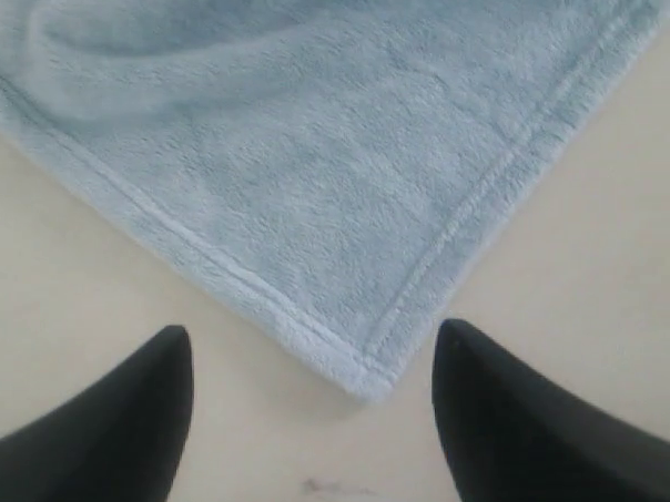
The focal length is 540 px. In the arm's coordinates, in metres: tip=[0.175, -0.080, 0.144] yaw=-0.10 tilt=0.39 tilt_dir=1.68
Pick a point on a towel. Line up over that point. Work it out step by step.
Towel: at (321, 157)
Spot straight below the gripper: (342, 311)
Offset right in the image ~ -0.011 m
Offset up in the image ~ 0.077 m
Image right, in the arm's axes = (cos(yaw), sin(yaw)) = (cos(-0.10), sin(-0.10)) = (0.995, -0.100)
Image up, in the arm's axes = (-sin(yaw), cos(yaw)) = (0.100, 0.995)
Move = offset right * image right + offset up * image up = -0.011 * (0.995, -0.100) + 0.077 * (0.100, 0.995) = (-0.003, 0.078) m
New position = tip + move = (0.175, -0.080) + (-0.003, 0.078) = (0.172, -0.002) m
Length of the move = sqrt((-0.003)**2 + 0.078**2) = 0.078 m
Already lined up (within 0.02 m)? 0.078 >= 0.02, so no
